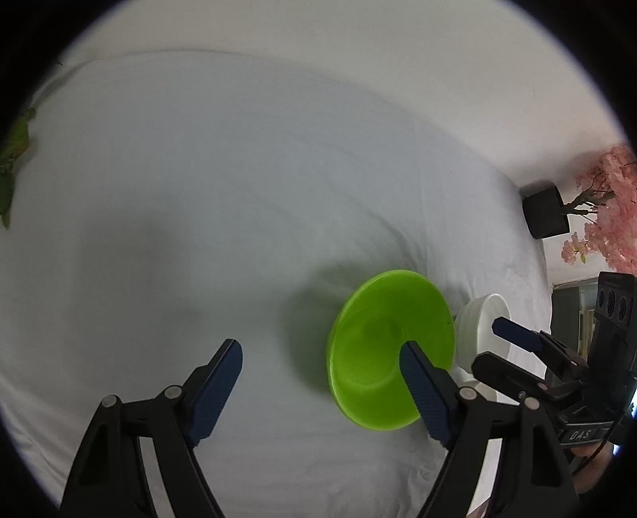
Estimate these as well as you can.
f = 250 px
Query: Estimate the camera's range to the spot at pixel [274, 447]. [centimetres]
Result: 16.6 centimetres
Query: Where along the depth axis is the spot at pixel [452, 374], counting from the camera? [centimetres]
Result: 24.7 centimetres
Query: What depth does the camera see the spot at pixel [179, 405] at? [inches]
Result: 2.6 inches
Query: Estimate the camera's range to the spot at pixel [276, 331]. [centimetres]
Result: 18.4 centimetres
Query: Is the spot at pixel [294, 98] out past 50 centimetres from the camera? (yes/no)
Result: no
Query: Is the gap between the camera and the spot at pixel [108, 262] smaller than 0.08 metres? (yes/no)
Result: no
